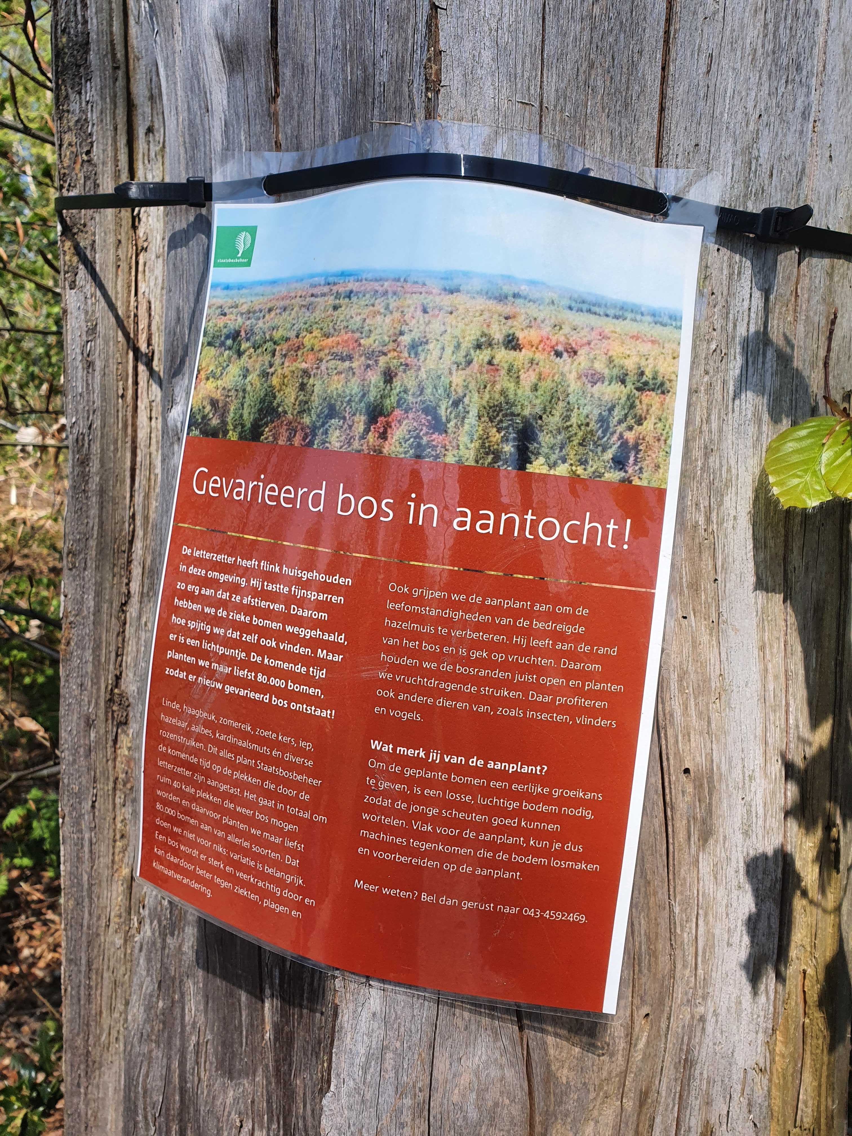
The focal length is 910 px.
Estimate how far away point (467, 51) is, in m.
0.34
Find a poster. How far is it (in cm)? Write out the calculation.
Pixel: (421, 583)
Edge pixels: (387, 975), (456, 185)
Apparent size = sqrt((456 - 387)^2 + (975 - 185)^2) = 793 px
Physical size ≈ 29.0 cm
Depth = focal length * physical size / apparent size = 910 * 29.0 / 793 = 33.3 cm
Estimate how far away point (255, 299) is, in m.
0.36
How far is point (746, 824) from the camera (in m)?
0.35
